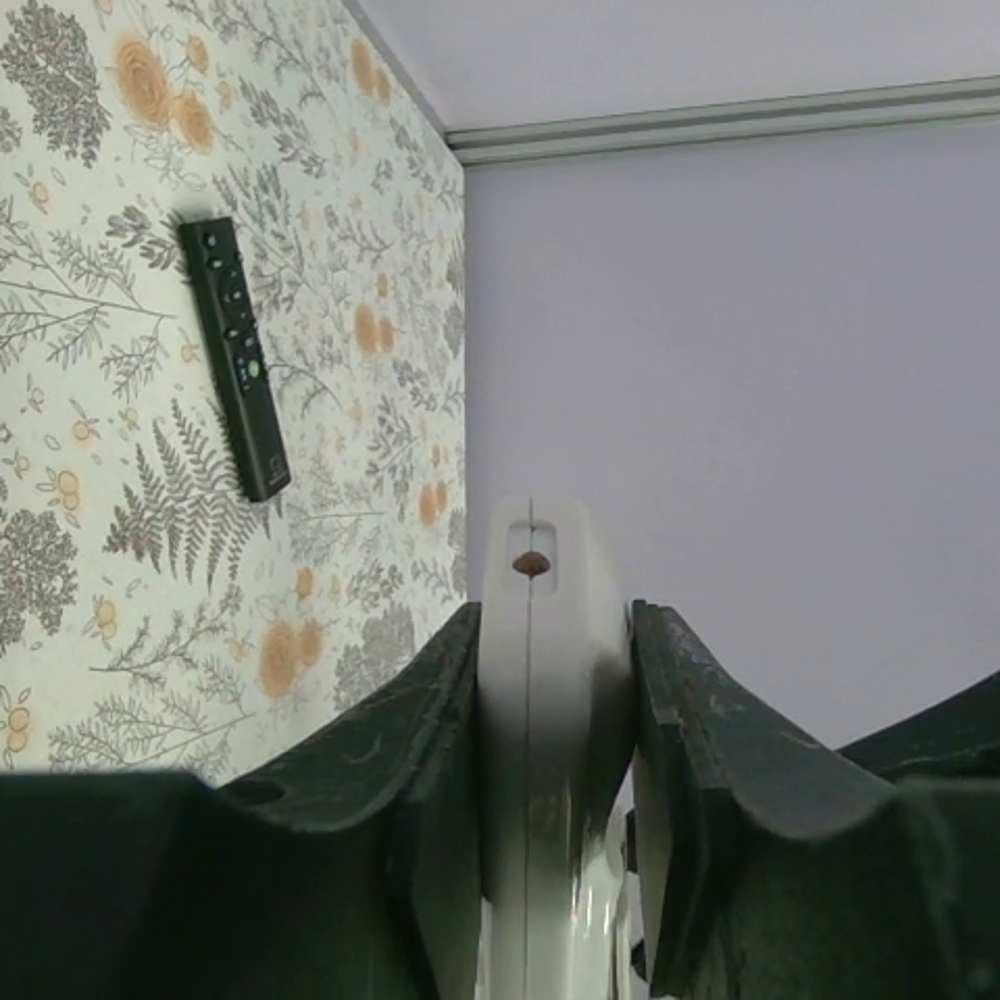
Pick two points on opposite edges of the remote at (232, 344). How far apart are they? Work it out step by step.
Real size ≈ 14.9 cm
Edges: (203, 221), (268, 496)
Size in pixels = √((268 - 203)² + (496 - 221)²) = 283 px
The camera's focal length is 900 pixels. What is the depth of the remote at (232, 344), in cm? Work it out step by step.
Distance from the camera = focal length · real size / size in pixels = 900 · 14.9 / 283 = 47.4 cm
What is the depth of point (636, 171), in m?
0.924
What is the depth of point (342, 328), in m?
0.635
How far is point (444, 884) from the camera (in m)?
0.081
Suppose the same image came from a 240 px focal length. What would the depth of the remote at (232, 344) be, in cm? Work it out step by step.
Distance from the camera = focal length · real size / size in pixels = 240 · 14.9 / 283 = 12.6 cm
